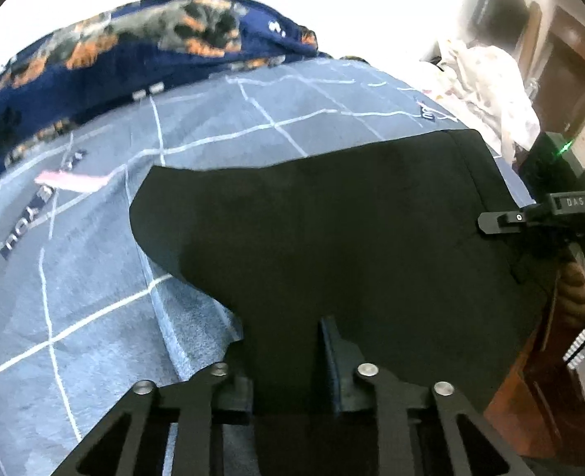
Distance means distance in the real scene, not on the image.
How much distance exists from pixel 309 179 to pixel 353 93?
29.8cm

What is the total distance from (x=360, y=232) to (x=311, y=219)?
0.107 feet

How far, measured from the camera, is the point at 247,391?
0.07 meters

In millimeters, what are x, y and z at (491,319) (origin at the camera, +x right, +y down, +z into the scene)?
(140, 54, 132)

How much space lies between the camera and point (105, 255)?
0.461ft

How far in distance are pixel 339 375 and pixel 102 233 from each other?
179 mm

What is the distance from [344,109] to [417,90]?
363 mm

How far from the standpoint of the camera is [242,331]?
12.9 cm

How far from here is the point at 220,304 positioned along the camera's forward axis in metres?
0.14

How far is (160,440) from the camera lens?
51 millimetres

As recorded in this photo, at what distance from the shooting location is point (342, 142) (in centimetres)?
25.9

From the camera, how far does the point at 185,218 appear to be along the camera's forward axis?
0.15 meters

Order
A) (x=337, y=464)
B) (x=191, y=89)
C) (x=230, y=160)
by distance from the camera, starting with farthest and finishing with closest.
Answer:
(x=191, y=89) → (x=230, y=160) → (x=337, y=464)

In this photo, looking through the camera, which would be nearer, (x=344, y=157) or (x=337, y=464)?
(x=337, y=464)

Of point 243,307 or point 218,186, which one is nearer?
point 243,307

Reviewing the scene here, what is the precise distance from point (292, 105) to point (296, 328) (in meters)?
0.28

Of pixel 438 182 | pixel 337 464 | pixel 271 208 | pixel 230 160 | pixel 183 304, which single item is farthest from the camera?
pixel 230 160

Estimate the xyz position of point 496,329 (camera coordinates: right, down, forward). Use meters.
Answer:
(0.144, 0.062, 0.128)

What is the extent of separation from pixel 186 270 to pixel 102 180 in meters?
0.14

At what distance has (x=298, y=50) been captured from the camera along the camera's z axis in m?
0.43

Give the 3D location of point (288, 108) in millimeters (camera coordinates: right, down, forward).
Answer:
(-5, -160, 287)

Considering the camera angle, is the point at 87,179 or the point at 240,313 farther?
the point at 87,179

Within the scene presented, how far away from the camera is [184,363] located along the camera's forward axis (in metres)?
0.11
